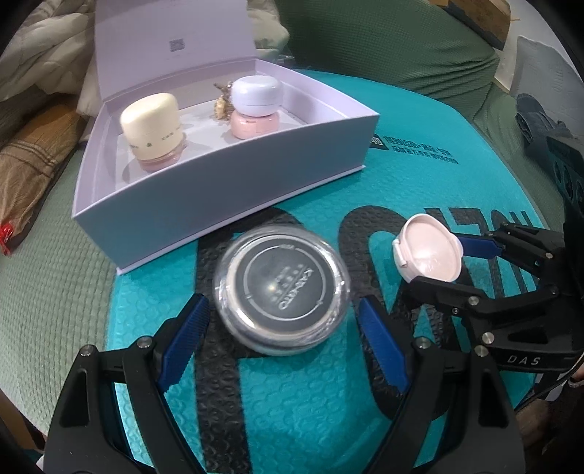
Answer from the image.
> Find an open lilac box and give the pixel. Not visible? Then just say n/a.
(226, 182)
